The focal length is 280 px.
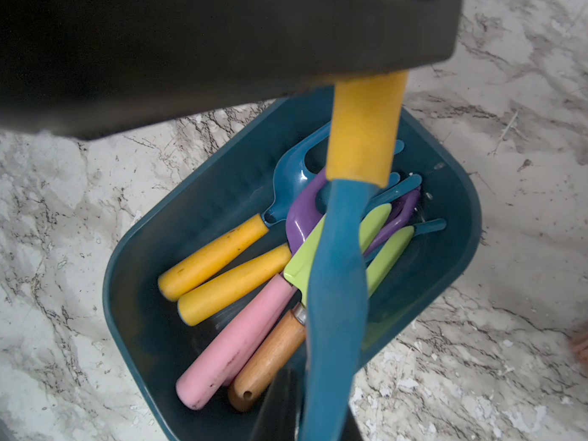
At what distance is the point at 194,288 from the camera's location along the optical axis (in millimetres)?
235

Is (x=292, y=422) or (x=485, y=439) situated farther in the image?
(x=485, y=439)

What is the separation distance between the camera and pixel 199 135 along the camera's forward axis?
288mm

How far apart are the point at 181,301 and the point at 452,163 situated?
21.9cm

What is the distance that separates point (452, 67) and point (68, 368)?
0.439 meters

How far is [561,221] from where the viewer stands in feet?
0.739

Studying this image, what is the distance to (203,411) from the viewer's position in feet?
0.639

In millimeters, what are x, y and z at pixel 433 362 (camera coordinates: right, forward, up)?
(109, 219, -103)

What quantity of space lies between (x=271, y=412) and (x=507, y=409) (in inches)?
8.97

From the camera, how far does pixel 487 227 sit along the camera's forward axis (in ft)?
0.764

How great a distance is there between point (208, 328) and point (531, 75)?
35.2cm

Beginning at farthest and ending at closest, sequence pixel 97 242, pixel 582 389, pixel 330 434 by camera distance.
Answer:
pixel 97 242
pixel 582 389
pixel 330 434

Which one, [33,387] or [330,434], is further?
[33,387]

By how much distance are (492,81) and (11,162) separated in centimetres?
49.7

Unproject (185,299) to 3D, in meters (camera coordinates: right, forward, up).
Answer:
(-0.087, 0.228, -0.059)

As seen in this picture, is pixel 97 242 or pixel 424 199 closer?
pixel 424 199

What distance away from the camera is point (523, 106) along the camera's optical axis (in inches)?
9.77

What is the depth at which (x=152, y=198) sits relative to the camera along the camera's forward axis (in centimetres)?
28.2

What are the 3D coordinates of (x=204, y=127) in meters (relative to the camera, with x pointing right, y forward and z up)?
(-0.090, 0.289, 0.087)

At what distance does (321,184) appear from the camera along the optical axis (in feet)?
0.719

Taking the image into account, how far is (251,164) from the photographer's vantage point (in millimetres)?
235

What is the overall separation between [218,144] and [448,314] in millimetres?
250

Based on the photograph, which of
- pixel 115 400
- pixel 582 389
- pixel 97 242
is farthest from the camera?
pixel 97 242
